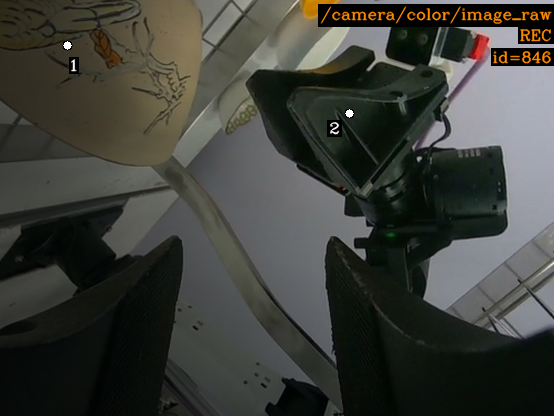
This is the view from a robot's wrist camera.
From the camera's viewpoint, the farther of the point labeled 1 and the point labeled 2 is the point labeled 2.
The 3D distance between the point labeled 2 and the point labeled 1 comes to 6.3 inches.
